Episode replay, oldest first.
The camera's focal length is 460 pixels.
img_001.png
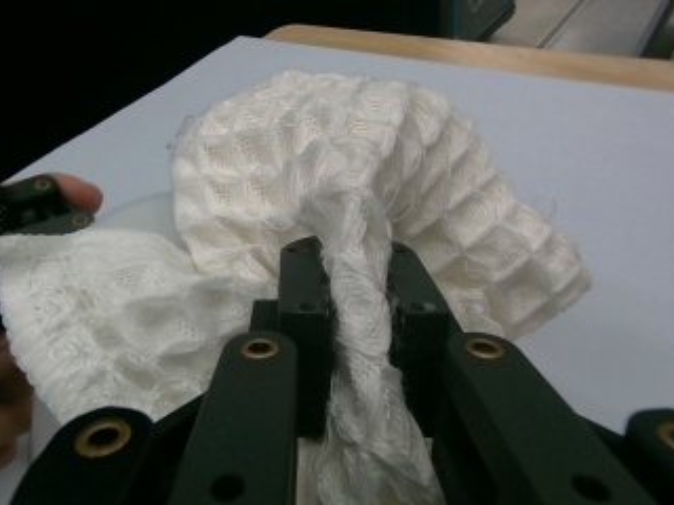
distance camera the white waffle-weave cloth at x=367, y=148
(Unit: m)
The depth is 0.097 metres.
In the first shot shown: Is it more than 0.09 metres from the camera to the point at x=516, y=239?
yep
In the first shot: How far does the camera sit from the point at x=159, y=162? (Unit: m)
Somewhere near 0.389 metres.
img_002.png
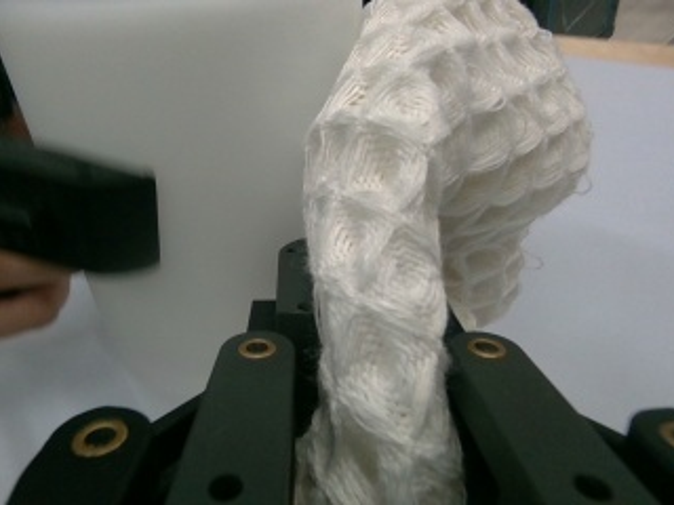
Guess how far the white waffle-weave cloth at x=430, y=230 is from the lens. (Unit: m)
It's 0.074 metres away.
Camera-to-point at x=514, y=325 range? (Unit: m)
0.205 metres from the camera.
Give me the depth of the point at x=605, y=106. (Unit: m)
Roughly 0.317 metres.
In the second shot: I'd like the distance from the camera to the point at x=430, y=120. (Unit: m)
I'd say 0.074 metres.
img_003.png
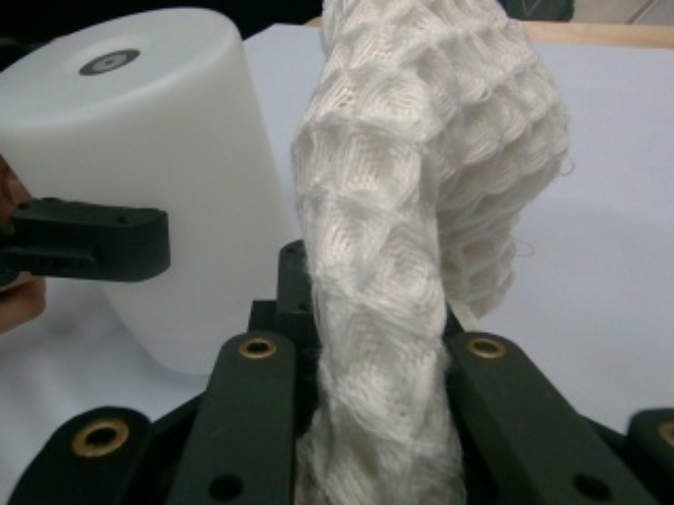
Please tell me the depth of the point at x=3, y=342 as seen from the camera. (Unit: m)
Depth: 0.250 metres.
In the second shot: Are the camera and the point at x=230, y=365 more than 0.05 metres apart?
yep
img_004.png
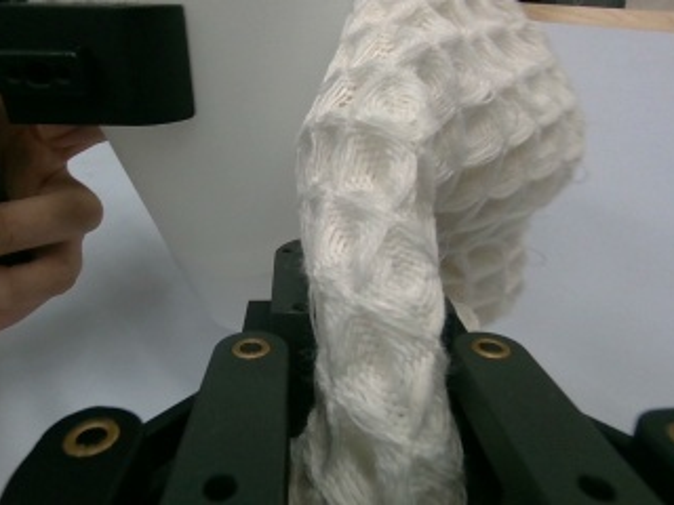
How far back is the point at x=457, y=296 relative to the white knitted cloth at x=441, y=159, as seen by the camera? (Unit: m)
About 0.047 metres further away.
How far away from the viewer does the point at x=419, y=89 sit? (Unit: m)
Estimated at 0.075 metres.
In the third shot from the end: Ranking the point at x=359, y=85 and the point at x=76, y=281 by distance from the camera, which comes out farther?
The point at x=76, y=281 is further away.
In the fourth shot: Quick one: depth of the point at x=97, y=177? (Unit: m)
0.341 metres, roughly.
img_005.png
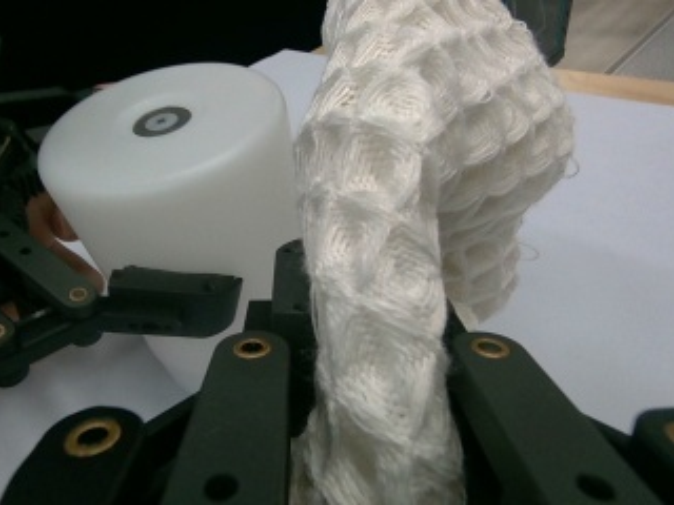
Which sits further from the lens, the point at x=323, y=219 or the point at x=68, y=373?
The point at x=68, y=373 is the more distant one.
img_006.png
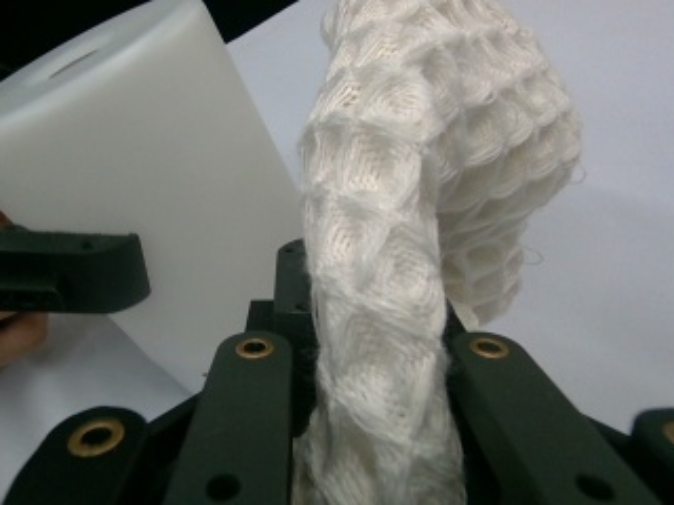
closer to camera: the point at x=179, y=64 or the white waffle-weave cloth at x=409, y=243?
The white waffle-weave cloth at x=409, y=243 is the nearer one.
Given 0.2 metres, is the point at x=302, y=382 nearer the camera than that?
yep
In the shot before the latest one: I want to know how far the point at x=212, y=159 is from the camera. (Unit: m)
I'd estimate 0.134 metres.
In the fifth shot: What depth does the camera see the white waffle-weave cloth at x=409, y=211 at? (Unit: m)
0.072 metres, roughly.
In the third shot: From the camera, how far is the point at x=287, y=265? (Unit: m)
It's 0.102 metres away.
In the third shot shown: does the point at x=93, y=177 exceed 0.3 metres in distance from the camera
nope
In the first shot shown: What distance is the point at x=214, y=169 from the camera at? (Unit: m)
Roughly 0.126 metres from the viewpoint.
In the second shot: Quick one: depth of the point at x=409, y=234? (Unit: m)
It's about 0.071 metres away.
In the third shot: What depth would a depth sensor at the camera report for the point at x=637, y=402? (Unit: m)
It's roughly 0.161 metres from the lens.
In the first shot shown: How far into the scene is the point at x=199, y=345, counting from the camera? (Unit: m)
It's about 0.098 metres away.
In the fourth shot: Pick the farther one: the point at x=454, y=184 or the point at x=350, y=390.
The point at x=454, y=184 lies farther out.
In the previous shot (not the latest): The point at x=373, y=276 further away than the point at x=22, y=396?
nope
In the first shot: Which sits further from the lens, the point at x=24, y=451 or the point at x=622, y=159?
The more distant is the point at x=622, y=159.
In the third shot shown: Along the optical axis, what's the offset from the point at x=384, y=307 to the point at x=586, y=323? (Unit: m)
0.119 metres behind.
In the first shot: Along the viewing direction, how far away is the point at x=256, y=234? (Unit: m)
Looks like 0.115 metres.
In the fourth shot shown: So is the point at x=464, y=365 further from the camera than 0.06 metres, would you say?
yep
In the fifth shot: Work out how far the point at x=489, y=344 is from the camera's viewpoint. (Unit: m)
0.079 metres, roughly.
